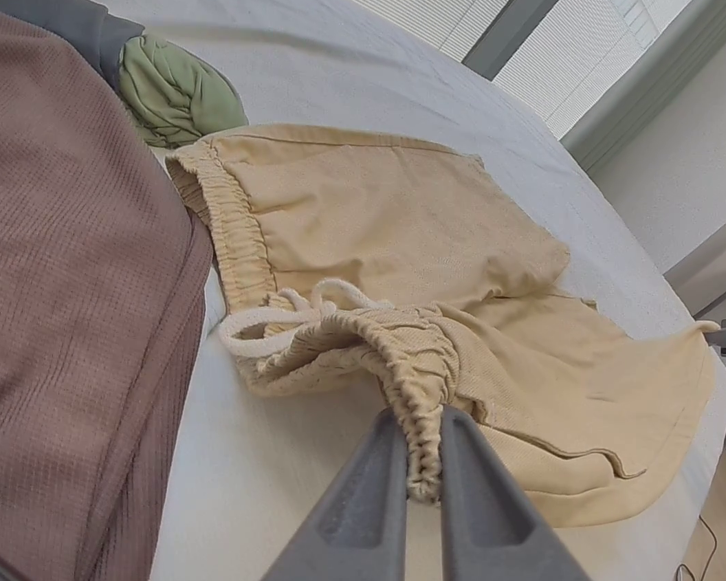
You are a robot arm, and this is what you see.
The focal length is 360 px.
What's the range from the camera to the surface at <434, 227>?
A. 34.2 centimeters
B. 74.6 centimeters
A
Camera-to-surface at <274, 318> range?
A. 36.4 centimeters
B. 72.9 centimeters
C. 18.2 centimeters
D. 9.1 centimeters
C
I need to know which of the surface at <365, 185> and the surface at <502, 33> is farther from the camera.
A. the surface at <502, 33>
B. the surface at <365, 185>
A
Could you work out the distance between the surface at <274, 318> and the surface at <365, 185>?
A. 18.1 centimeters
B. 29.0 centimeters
A
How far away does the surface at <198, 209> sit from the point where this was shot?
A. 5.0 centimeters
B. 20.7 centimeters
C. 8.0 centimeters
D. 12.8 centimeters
B
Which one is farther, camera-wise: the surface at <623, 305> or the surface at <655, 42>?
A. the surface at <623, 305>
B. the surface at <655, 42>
B
